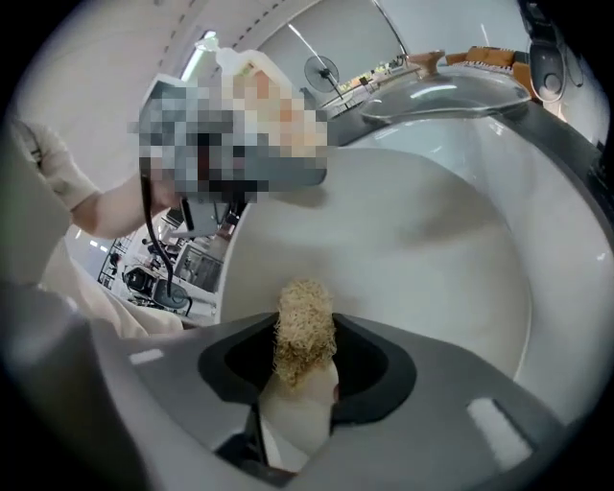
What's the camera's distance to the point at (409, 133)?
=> Along the camera's viewing axis, the point at (409, 133) is 17 cm out.
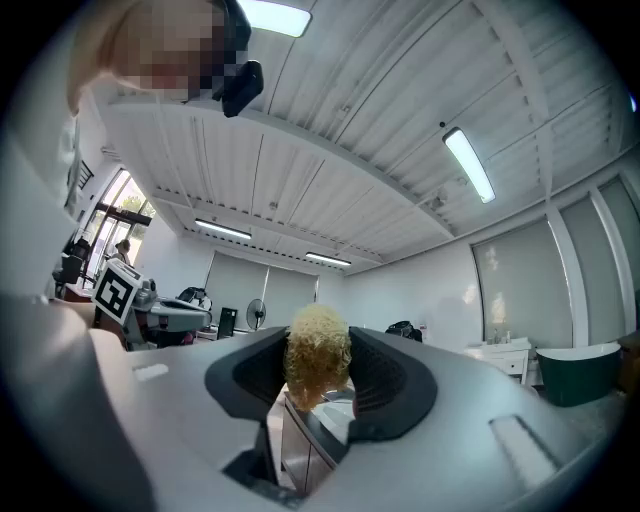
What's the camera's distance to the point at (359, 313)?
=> Along the camera's viewing axis, the point at (359, 313) is 423 cm out.
